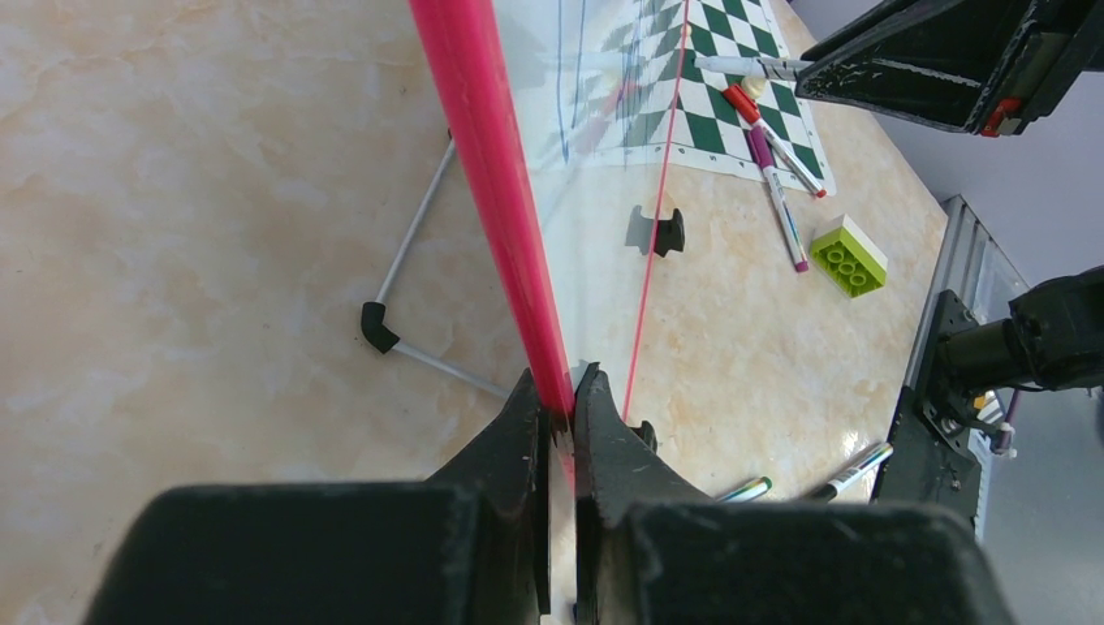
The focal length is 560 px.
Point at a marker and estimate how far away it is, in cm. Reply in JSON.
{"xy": [757, 139], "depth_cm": 50.9}
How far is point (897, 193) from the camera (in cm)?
65.7
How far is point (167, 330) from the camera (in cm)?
22.6
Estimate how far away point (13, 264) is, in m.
0.207
